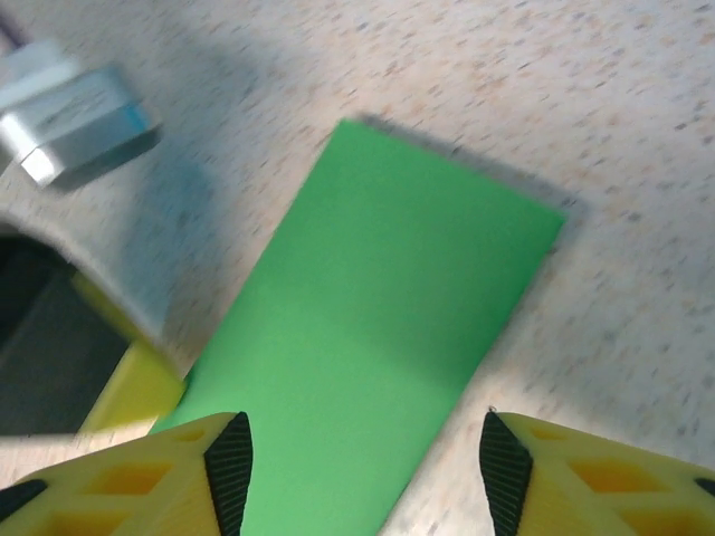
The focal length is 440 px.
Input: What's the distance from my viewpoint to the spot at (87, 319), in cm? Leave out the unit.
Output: 14.3
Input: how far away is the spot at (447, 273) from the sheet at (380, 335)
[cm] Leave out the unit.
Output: 3.4
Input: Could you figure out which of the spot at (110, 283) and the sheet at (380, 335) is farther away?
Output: spot at (110, 283)
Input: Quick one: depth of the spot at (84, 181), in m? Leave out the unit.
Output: 0.147
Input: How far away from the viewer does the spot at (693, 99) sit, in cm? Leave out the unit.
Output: 13.8
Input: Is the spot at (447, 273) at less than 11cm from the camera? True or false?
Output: false
